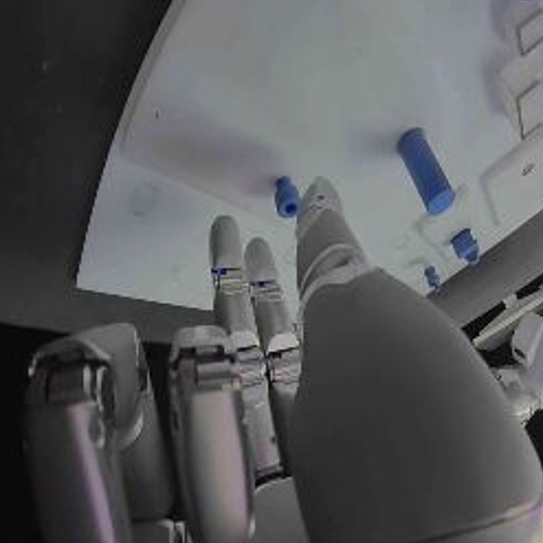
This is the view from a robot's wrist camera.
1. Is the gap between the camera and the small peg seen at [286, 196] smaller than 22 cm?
Yes
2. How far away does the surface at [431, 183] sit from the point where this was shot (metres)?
0.125 m
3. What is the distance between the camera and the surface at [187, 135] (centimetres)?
12.0 cm
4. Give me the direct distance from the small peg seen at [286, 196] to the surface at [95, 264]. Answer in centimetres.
13.1 cm
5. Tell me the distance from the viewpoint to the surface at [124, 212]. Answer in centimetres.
15.7 cm
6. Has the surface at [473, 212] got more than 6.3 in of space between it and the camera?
Yes
